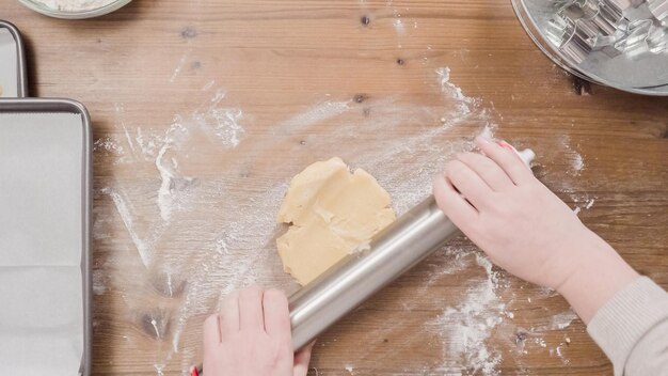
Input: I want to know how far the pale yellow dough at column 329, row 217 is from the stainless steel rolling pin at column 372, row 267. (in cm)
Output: 7.1
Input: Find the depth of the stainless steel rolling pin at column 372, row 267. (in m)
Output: 0.759
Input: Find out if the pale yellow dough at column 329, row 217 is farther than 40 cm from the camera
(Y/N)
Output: Y
